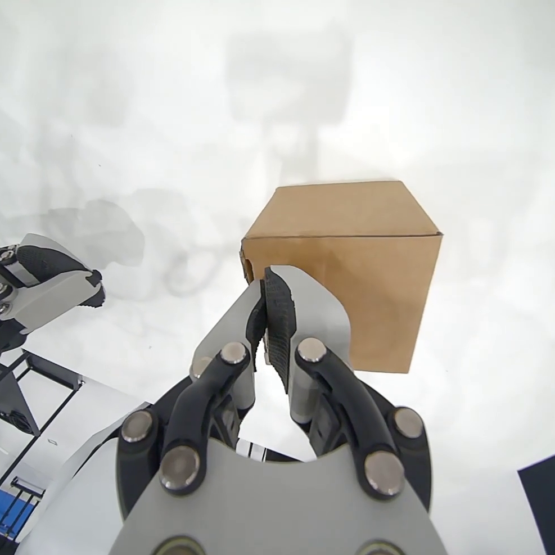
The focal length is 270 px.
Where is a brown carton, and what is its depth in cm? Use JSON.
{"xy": [365, 240], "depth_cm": 10.8}
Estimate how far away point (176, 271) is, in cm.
24.3
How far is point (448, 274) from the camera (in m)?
0.20
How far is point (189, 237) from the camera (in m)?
0.22
